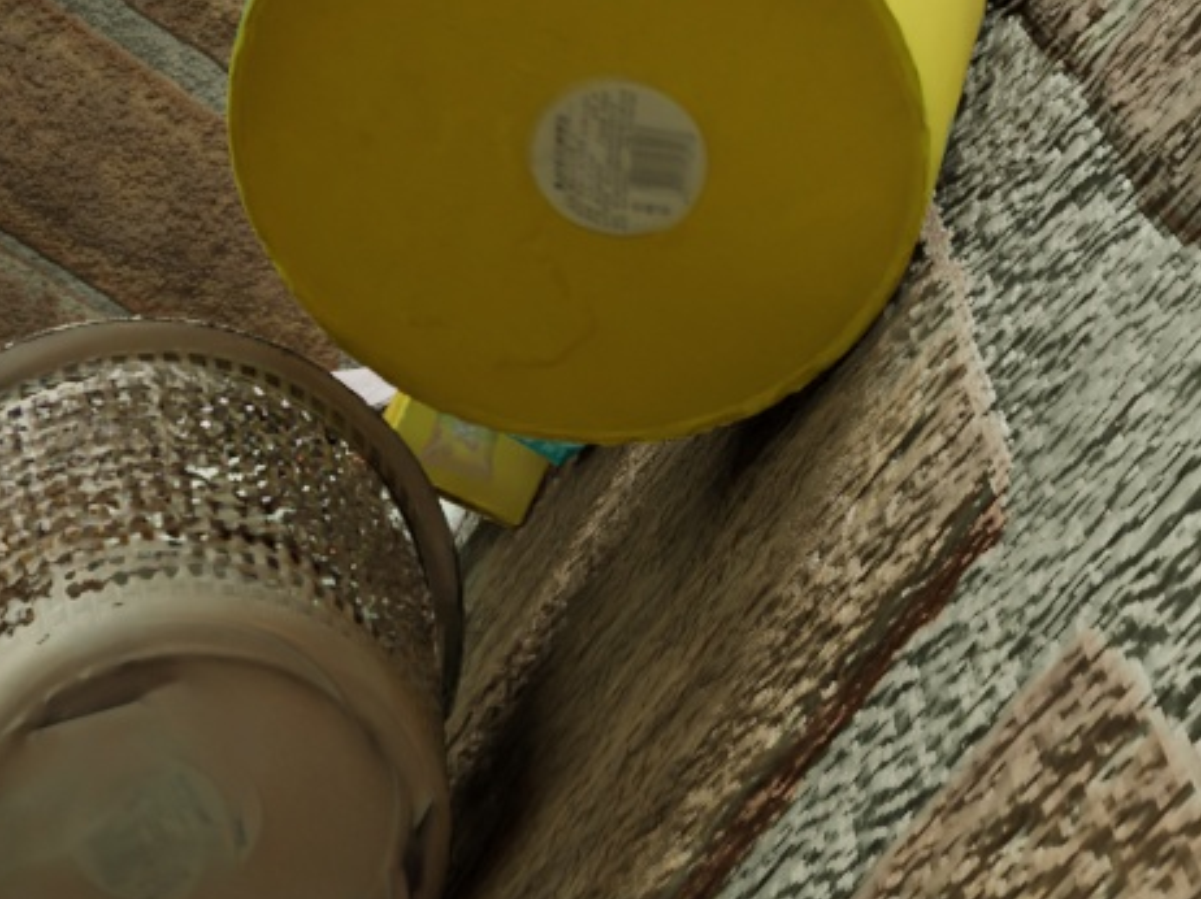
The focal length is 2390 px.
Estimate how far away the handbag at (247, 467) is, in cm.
125.6
